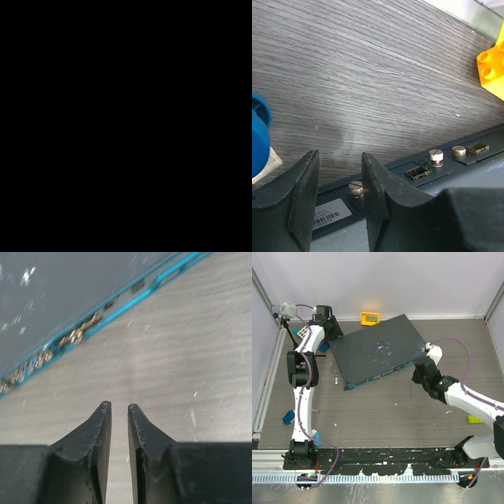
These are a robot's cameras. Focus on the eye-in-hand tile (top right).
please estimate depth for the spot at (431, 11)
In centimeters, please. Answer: 17.6 cm
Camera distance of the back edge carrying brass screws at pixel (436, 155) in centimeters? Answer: 17.3 cm
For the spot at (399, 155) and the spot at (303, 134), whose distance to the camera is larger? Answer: the spot at (399, 155)
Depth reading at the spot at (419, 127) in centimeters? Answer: 19.7 cm
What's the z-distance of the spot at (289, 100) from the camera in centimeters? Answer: 13.6 cm
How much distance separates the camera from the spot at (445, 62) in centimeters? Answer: 19.4 cm
